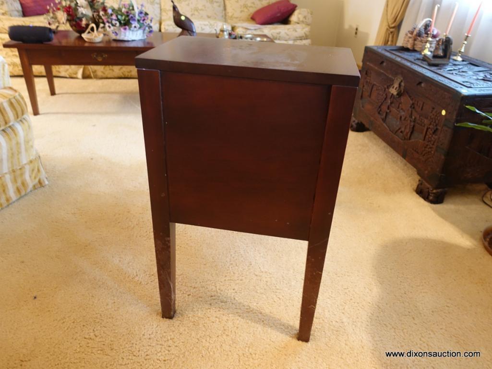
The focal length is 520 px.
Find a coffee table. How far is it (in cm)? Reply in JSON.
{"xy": [80, 54], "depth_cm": 257.7}
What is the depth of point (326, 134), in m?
1.324
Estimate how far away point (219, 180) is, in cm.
141.2
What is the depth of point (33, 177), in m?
2.050
